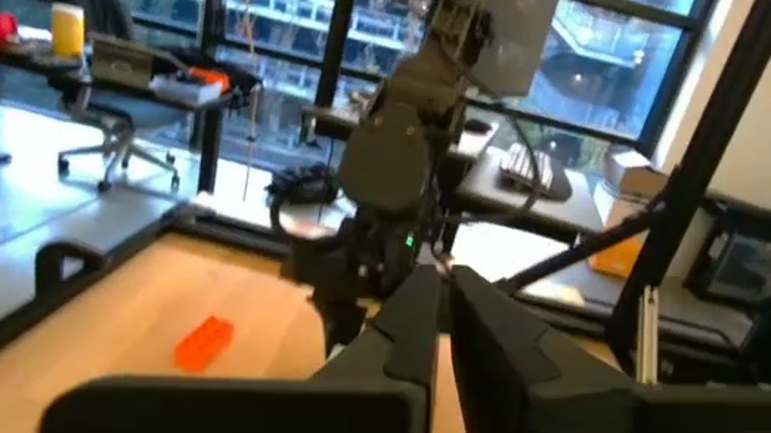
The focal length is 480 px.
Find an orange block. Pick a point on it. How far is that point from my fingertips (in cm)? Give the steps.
Where the fingertips would meet: at (444, 287), depth: about 11.0 cm
Orange block: at (207, 340), depth: about 51.8 cm
Forward = object depth - fingertip depth = 51.8 - 11.0 = 40.8 cm
Right of the fingertips: about -22.0 cm
Down from the fingertips: about 13.0 cm
Straight-line distance = sqrt(forward^2 + right^2 + down^2) = sqrt(40.8^2 + (-22.0)^2 + 13.0^2) = 48.1 cm
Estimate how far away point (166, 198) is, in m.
2.895
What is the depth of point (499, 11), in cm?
103.5
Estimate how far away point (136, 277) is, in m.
0.621
